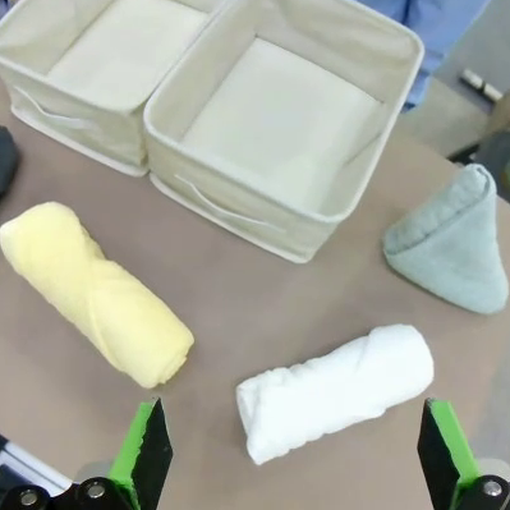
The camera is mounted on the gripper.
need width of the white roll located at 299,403 7.6 centimetres.
